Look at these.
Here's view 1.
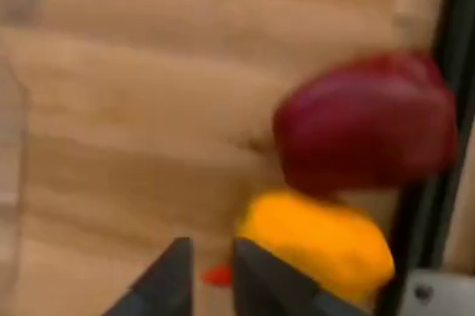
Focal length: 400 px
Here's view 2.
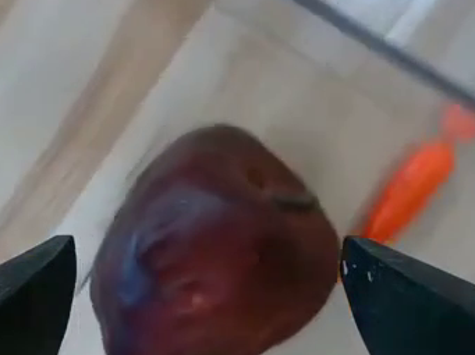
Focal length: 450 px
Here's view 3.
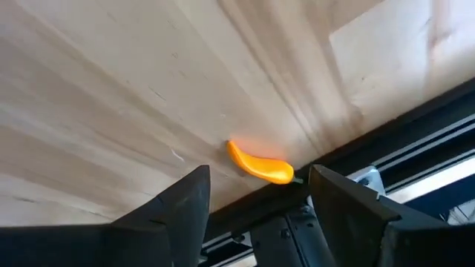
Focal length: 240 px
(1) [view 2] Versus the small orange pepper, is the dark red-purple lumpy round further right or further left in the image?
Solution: Left
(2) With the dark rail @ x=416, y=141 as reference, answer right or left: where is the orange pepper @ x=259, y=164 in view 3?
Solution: Left
